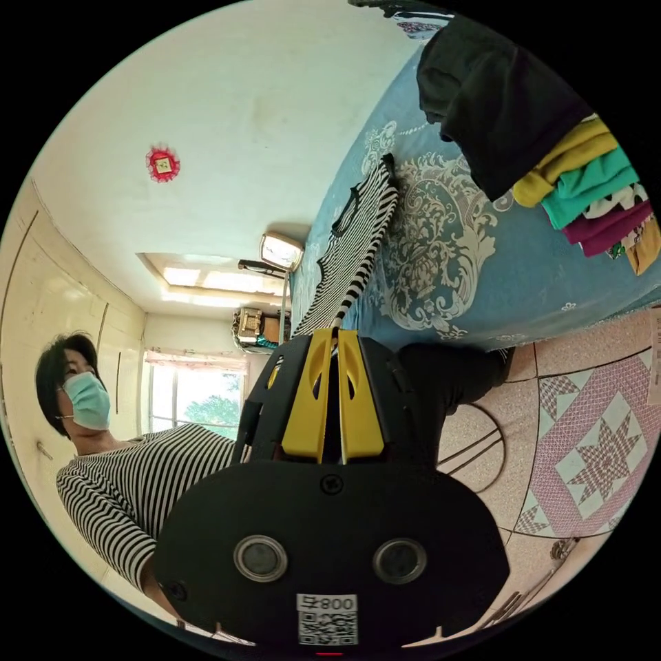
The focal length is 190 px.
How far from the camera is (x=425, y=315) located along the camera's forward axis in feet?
1.315

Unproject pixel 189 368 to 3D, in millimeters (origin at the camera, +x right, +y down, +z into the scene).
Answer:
(-3333, 791, 3681)

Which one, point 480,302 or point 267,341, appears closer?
point 480,302

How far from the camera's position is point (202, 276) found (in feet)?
8.532

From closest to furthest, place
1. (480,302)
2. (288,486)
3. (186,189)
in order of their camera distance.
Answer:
(288,486) → (480,302) → (186,189)

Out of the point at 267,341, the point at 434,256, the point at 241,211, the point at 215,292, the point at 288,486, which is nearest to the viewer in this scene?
the point at 288,486

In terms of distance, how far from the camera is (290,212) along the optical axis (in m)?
1.474

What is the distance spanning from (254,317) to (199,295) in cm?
113.6

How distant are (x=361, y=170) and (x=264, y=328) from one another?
3457 mm

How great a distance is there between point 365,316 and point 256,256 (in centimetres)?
198.1

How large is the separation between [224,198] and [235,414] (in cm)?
446.3

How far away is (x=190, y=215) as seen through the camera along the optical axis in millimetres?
1297

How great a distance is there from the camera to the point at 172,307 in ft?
11.430

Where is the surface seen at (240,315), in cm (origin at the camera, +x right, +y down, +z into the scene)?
(-181.7, -36.7, 351.8)

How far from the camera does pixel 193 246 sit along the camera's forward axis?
1.756 meters

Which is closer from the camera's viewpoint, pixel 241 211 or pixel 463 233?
pixel 463 233

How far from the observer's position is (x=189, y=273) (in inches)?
96.88

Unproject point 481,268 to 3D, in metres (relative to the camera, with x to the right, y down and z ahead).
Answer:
(0.264, -0.116, 0.271)

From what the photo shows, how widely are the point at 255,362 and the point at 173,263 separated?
2.808m

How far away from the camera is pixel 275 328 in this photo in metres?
3.903

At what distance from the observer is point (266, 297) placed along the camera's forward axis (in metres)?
3.398

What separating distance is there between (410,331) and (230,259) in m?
2.521

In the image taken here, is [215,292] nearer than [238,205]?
No
